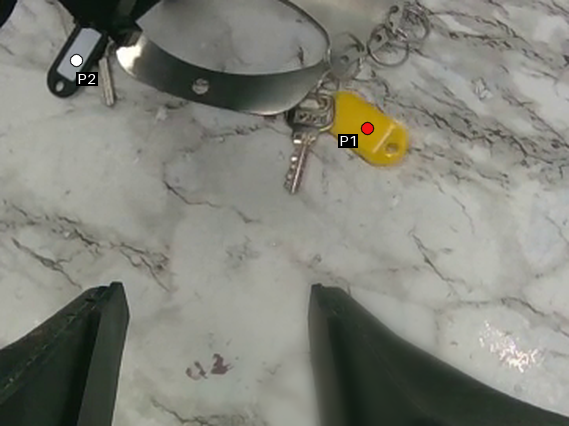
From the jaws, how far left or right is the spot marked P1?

It's 0.069 meters right.

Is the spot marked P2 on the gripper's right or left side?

Left, judging by the image.

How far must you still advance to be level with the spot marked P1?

0.143 meters more.

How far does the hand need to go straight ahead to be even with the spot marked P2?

The spot marked P2: 0.195 meters.

